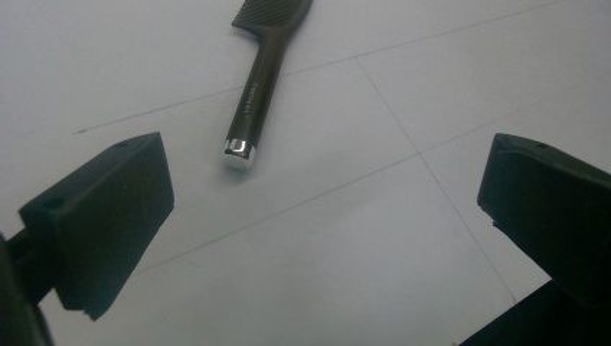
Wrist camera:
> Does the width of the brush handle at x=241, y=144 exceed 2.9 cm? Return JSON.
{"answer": false}
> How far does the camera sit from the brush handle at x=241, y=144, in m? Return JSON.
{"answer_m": 0.176}
